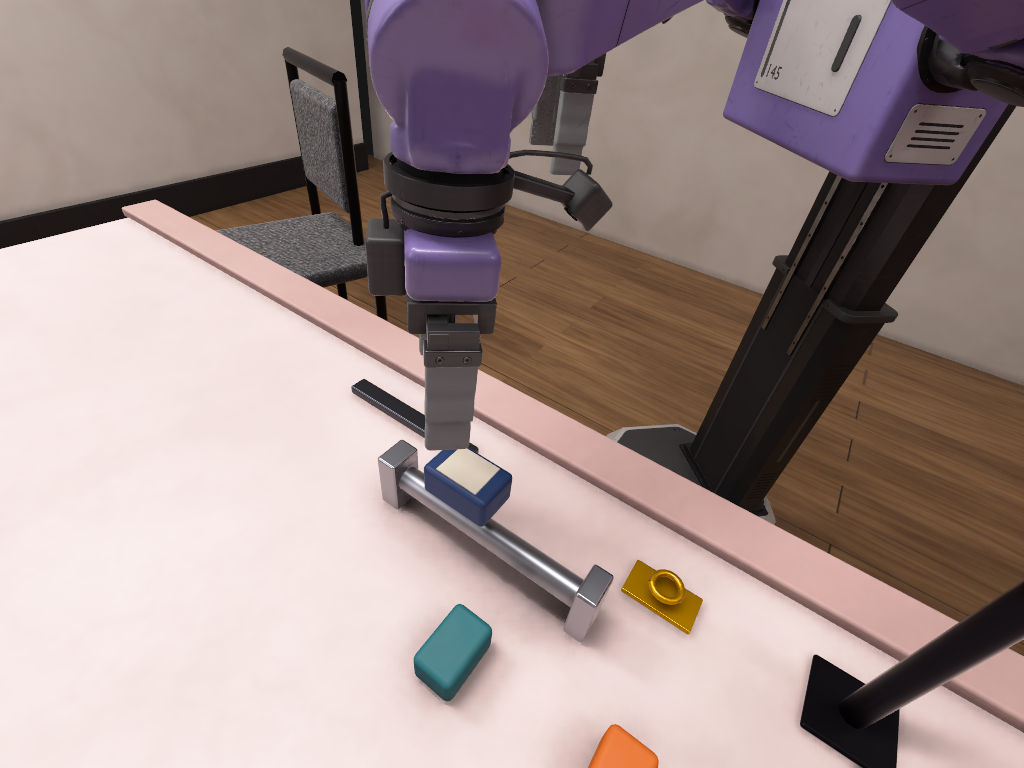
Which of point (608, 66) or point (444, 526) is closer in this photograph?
point (444, 526)

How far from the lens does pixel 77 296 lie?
2.538ft

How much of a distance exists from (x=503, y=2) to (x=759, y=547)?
1.732 feet

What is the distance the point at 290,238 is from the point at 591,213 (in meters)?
1.579

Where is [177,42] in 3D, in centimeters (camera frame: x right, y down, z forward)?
(-164.4, -167.9, 241.5)

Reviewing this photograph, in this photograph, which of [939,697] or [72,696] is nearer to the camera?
[72,696]

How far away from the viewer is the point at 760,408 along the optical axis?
3.501 ft

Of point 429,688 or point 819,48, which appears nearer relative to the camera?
point 429,688

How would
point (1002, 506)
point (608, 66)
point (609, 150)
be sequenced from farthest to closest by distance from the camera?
point (609, 150) → point (608, 66) → point (1002, 506)

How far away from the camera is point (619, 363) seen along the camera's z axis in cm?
208.5

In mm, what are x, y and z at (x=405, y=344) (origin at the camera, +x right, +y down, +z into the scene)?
(-158, -59, 731)

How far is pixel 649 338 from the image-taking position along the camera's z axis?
2253 millimetres

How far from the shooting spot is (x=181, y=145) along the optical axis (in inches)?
103.08

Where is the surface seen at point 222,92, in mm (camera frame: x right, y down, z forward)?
(-1573, -1584, 2670)

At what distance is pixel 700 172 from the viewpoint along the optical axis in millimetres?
2570

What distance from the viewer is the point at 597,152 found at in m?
2.829

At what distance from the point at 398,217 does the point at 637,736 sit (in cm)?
42.2

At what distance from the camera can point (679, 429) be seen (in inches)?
56.76

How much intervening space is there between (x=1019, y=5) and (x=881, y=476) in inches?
67.95

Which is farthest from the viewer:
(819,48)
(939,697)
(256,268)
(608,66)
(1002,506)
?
(608,66)

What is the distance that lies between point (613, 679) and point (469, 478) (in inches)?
8.31

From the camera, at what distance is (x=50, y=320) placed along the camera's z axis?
28.43 inches

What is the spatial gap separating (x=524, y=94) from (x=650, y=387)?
72.48 inches
